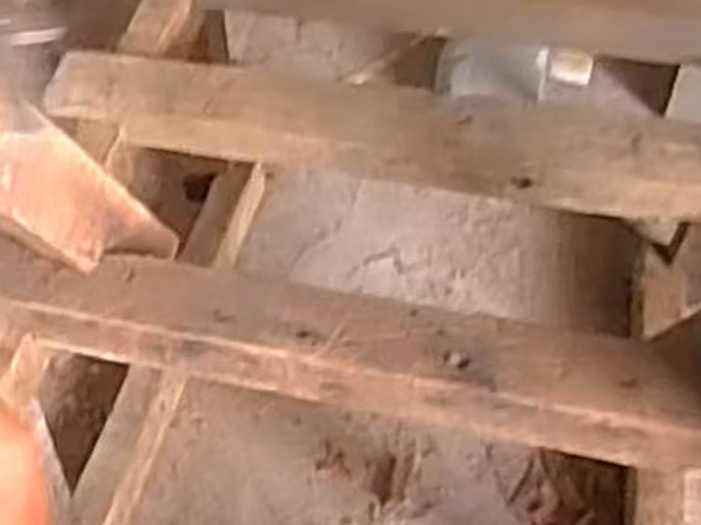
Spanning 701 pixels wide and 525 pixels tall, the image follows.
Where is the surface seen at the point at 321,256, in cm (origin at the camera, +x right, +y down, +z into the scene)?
(-3.4, -0.6, 117.8)

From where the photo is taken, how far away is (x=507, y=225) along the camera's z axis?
47.21 inches

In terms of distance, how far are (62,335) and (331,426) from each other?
40.9 cm

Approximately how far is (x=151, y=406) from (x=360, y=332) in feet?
1.228

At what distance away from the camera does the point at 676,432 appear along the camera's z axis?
63.0cm

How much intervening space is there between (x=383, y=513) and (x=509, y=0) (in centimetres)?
44.7

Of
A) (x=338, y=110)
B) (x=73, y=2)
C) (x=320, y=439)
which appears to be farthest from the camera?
(x=320, y=439)

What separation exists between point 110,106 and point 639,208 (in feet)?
1.221

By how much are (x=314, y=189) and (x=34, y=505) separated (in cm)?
88.5

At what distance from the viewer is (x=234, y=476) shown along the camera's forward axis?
0.996 meters

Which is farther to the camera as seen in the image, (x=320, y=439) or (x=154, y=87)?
(x=320, y=439)

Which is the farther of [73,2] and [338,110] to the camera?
[73,2]

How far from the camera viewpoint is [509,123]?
78.9cm

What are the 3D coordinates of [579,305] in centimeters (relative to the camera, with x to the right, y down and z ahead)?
(22.5, 4.5, 116.6)

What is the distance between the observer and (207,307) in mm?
667

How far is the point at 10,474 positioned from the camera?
33.9 cm

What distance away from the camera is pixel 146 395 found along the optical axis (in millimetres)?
968

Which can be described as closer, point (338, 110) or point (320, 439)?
point (338, 110)

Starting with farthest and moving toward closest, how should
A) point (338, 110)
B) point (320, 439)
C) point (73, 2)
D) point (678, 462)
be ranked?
1. point (320, 439)
2. point (73, 2)
3. point (338, 110)
4. point (678, 462)

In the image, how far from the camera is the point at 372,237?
1.188m

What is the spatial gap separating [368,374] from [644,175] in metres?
0.247

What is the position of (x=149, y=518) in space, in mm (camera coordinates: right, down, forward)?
(-180, 230, 961)

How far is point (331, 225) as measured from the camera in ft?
3.918
